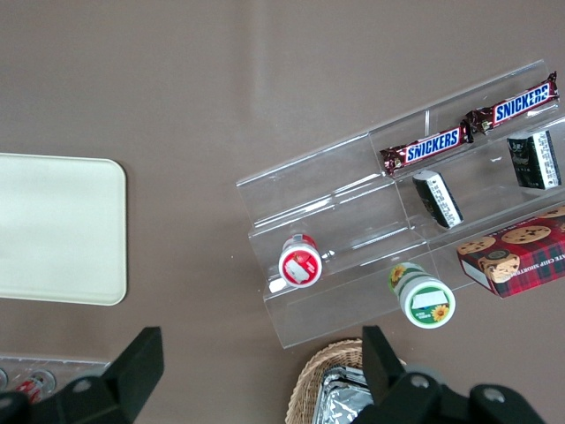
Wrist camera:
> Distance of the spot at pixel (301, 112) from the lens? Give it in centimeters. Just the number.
56
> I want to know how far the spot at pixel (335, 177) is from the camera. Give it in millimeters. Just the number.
570
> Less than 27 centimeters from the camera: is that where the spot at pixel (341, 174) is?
no
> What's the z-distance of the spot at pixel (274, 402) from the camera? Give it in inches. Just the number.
25
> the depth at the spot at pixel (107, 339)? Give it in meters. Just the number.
0.64
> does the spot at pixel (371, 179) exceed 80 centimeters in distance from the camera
no
